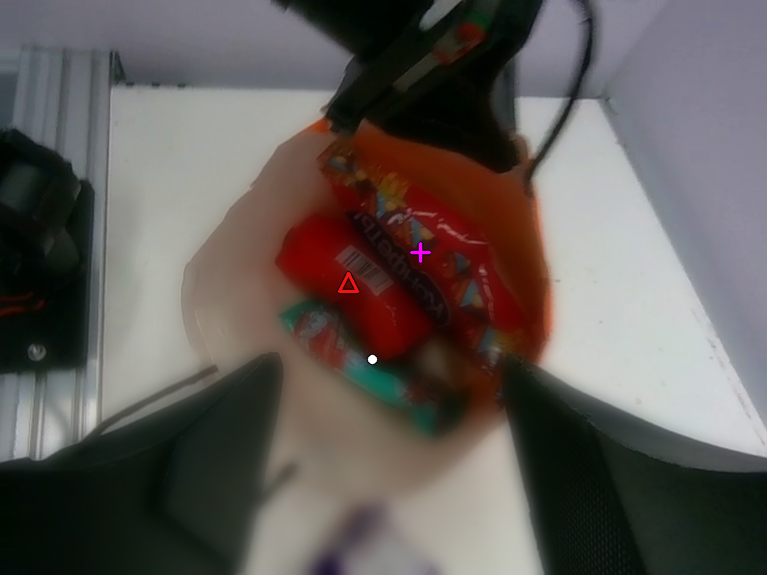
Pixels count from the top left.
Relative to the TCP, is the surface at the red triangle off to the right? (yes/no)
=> no
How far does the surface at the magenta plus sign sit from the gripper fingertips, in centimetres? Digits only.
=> 14.9
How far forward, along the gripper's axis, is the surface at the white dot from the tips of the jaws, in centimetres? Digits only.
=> 11.1
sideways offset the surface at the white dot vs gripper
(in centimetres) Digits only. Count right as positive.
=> -1.5
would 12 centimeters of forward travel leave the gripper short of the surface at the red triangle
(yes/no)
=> yes
